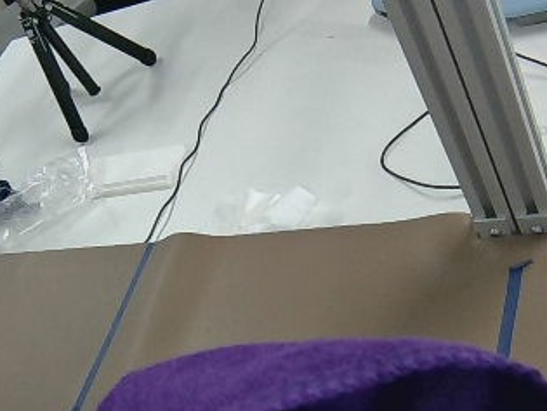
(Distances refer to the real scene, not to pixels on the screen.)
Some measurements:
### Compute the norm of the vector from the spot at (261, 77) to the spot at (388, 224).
52.2 cm

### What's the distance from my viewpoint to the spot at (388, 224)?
72.4 cm

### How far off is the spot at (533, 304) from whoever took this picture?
60.0 cm

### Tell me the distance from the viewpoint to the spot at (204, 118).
118.3 cm

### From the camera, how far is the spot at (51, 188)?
122.4 cm

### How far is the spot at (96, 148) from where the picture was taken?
126.9 cm

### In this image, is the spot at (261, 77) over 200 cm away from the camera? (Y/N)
N

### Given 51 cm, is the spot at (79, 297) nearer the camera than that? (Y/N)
N

